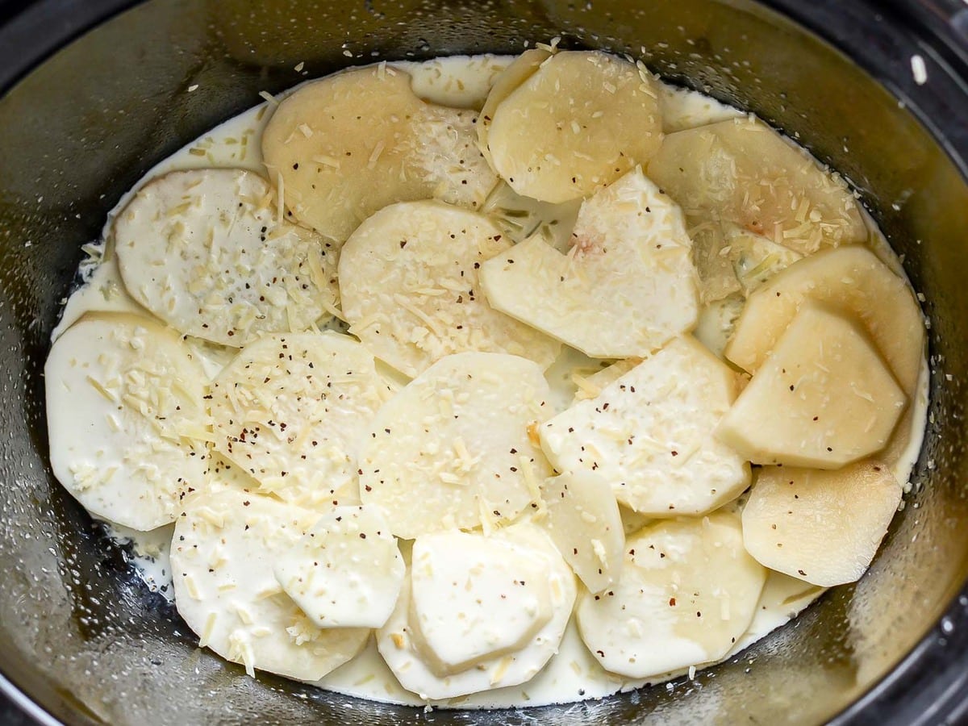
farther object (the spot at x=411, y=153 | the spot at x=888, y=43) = the spot at x=411, y=153
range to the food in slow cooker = 424 mm
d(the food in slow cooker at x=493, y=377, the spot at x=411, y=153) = 71 mm
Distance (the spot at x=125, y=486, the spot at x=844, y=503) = 209 mm
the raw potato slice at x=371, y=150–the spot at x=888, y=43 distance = 150 mm
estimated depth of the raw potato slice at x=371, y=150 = 431 mm
